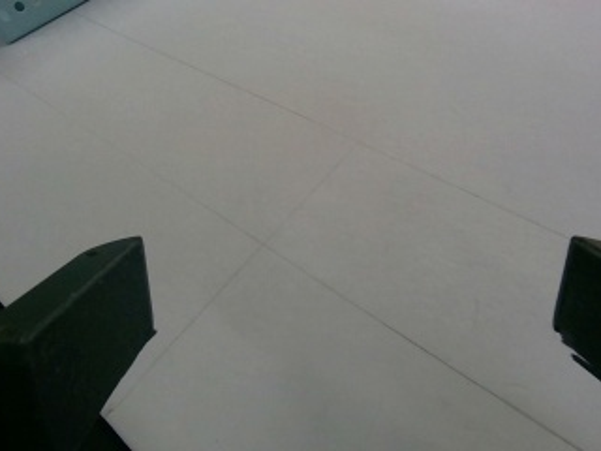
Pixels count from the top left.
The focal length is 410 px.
The point at 504,117 or the basket at 0,19: which one is nearer the camera? the point at 504,117
Tell me the distance from the viewpoint to the point at 352,166. I need it in cm. 24.9 cm
For this image, determine the depth of the point at 109,147. I need it in cm. 28.4 cm
I'd like the distance from the camera to the point at 119,179. I need it in cm. 26.5 cm
What depth does the camera see the point at 72,250 at? I need it in cm. 23.7 cm
When you look at this photo, can you tell me which of the two, the point at 325,232 or the point at 132,431, is positioned farther away from the camera that took it? the point at 325,232
I need the actual distance from the basket at 0,19 to the point at 325,232, not the on-screen one. I need it in cm. 35.5 cm
If you measured straight from the point at 72,250 to the point at 119,179 with a ruler, what would you get? I need it in cm. 5.4 cm
